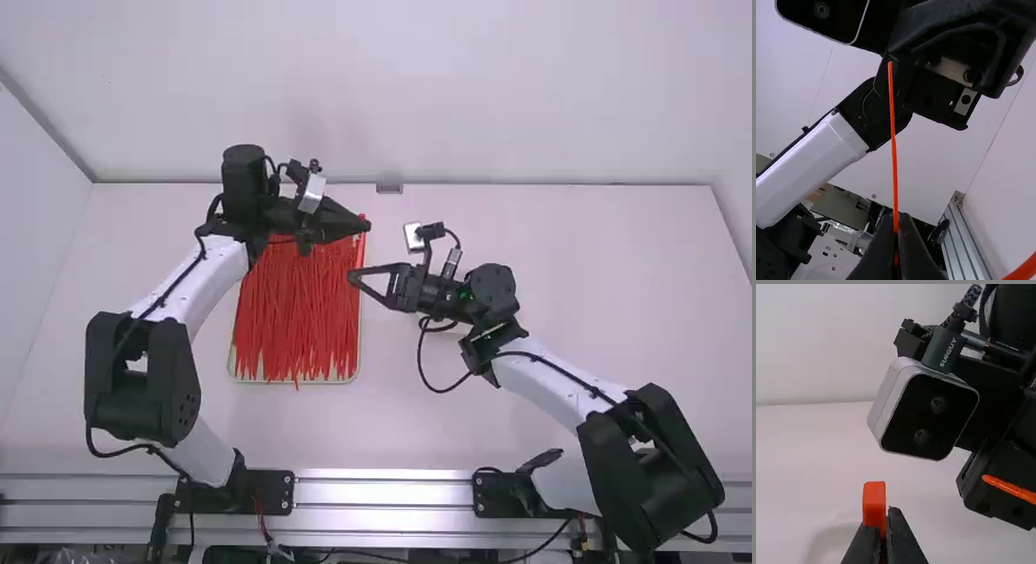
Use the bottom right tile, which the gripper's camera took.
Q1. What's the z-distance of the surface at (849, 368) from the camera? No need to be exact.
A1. 931 mm.

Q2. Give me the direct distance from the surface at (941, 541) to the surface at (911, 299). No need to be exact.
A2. 662 mm.

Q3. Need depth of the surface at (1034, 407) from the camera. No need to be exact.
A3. 136 mm.

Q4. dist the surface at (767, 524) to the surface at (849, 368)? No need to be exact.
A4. 552 mm.

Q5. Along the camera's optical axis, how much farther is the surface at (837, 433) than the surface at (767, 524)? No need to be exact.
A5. 280 mm.

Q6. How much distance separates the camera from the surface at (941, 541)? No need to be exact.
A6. 491 mm.

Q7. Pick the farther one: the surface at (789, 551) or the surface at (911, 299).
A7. The surface at (911, 299).

